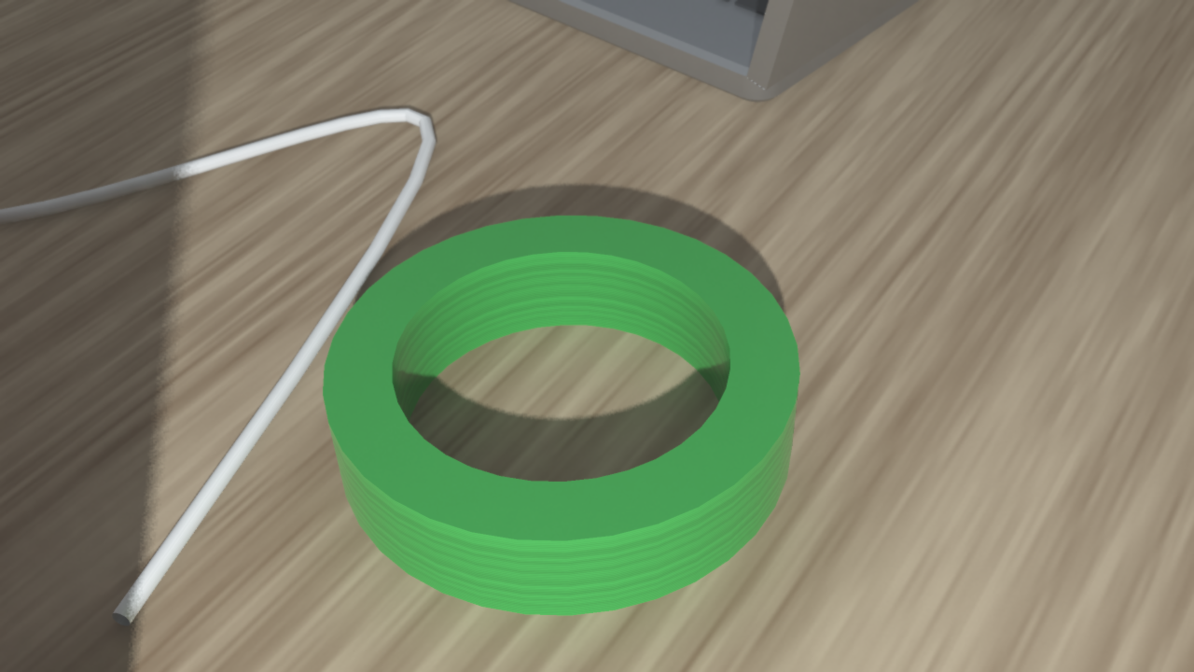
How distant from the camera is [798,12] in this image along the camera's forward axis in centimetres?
37.9

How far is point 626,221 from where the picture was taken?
1.051 ft

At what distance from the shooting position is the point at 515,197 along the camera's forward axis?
1.218 ft

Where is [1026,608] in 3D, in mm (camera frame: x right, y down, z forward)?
(88, 56, 258)

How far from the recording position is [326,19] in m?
0.458

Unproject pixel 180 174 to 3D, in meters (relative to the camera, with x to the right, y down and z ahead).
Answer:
(-0.126, -0.049, 0.380)

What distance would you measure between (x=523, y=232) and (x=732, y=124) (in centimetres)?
10.9

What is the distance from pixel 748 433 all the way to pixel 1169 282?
0.472 feet

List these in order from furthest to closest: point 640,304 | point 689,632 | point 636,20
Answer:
point 636,20, point 640,304, point 689,632

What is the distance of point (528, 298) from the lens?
0.320m

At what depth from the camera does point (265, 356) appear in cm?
32.2

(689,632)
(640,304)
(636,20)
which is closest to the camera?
(689,632)

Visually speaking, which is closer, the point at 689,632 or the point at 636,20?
the point at 689,632

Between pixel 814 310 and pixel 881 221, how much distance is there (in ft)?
0.148

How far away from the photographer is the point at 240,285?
34.4cm

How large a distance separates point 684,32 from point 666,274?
0.144 m

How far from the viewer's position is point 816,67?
0.418 meters

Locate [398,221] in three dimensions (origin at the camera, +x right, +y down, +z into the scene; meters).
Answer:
(-0.057, -0.033, 0.359)

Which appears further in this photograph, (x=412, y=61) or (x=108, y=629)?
(x=412, y=61)

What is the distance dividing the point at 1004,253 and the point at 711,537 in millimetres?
139

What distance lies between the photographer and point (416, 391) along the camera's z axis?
306 millimetres

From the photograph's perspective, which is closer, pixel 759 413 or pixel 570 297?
pixel 759 413

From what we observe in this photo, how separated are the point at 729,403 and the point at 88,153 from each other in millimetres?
237
